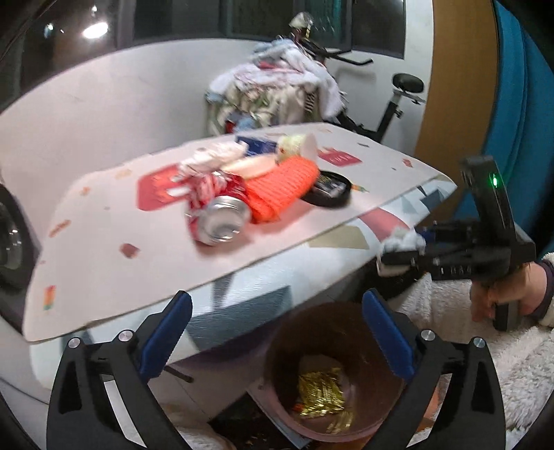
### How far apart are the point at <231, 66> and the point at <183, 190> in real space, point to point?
approximately 125.6cm

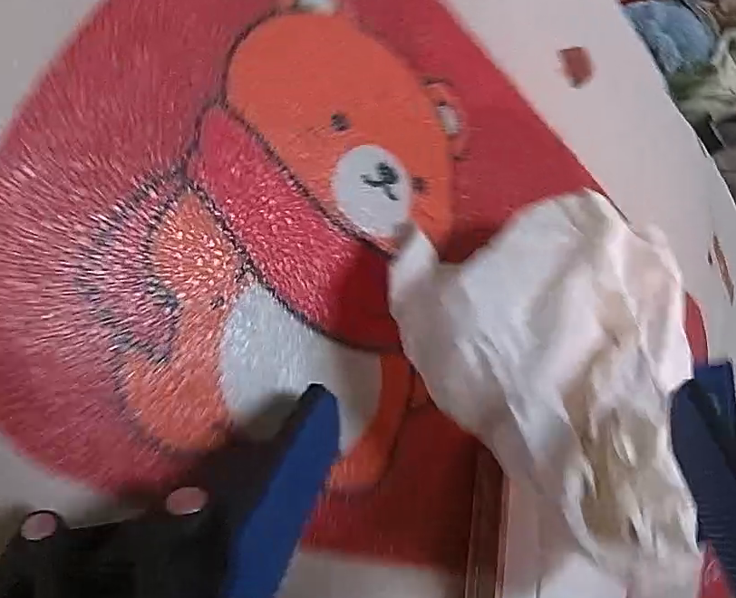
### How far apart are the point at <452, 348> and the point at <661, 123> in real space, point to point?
approximately 30.3cm

